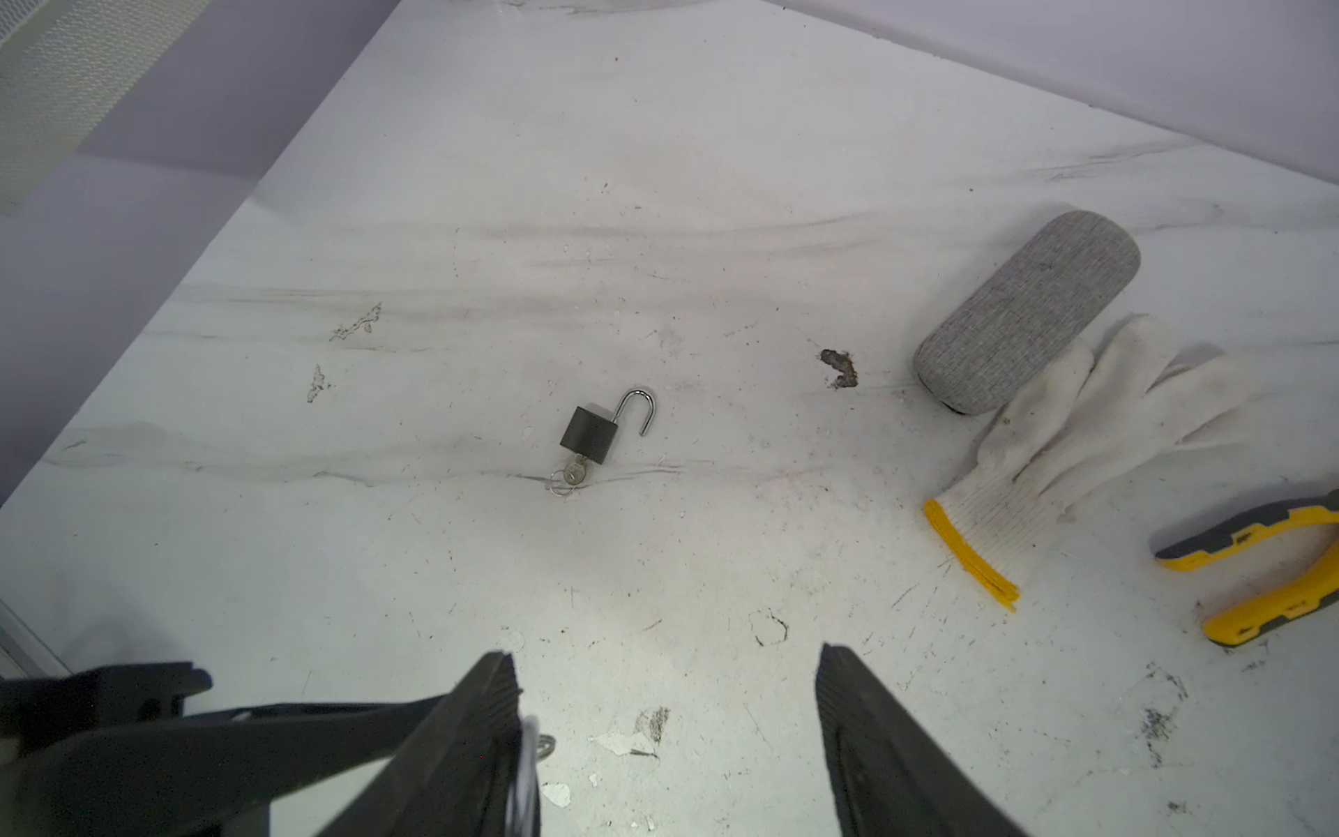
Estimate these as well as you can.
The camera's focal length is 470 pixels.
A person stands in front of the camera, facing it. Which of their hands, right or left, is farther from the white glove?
right
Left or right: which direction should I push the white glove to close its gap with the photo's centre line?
left
